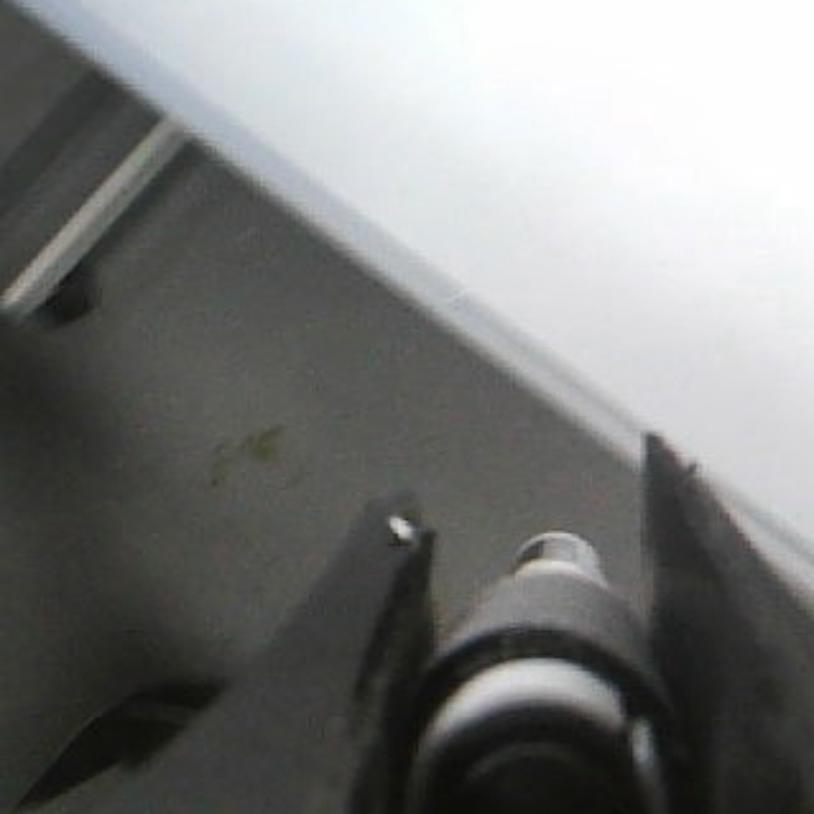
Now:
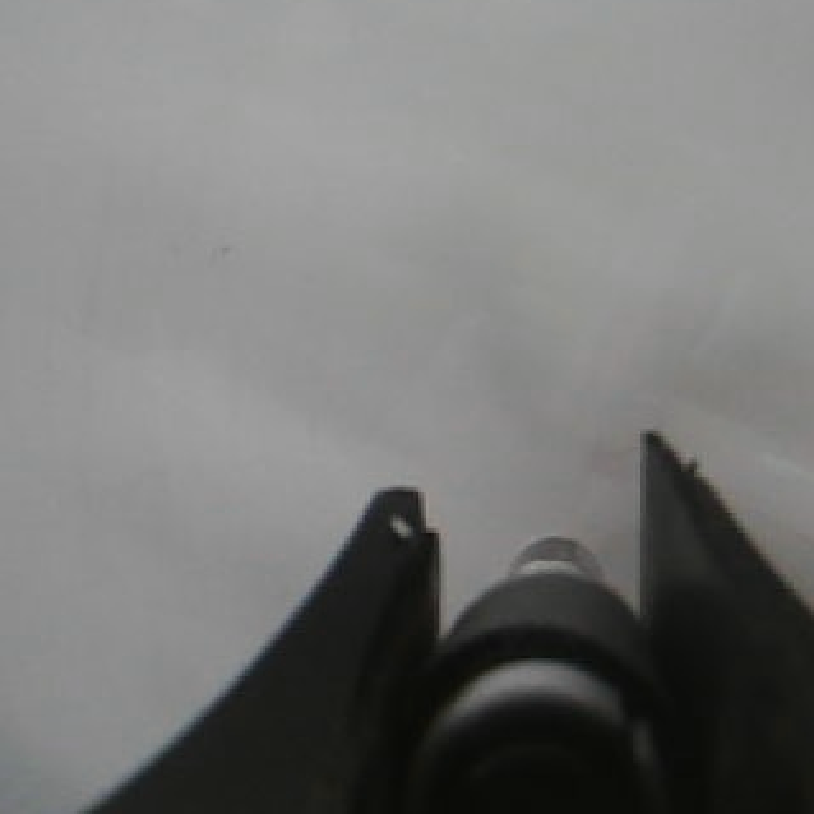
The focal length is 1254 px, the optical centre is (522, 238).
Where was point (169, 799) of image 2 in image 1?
on the gripper
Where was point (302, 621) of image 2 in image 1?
on the gripper
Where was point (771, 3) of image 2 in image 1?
out of view
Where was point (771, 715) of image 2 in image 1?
on the gripper
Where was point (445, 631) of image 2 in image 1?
on the gripper
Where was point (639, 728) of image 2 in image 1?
on the gripper
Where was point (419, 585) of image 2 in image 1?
on the gripper
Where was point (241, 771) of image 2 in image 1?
on the gripper
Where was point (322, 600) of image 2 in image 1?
on the gripper
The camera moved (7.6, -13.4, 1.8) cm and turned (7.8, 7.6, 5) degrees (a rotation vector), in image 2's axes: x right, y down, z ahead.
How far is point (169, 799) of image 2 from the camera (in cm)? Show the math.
Same point in image 1: it moves with the camera, so can't triangulate
Depth ≈ 6.6 cm
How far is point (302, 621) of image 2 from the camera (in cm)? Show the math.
Same point in image 1: it moves with the camera, so can't triangulate
Depth ≈ 8.5 cm
